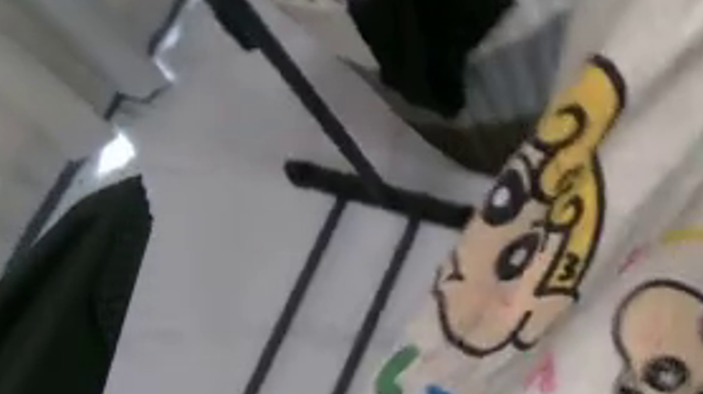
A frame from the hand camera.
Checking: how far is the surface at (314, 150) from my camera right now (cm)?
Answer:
146.0 cm.
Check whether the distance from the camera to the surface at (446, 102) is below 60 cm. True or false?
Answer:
False.
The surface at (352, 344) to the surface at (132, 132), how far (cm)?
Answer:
68.9 cm.
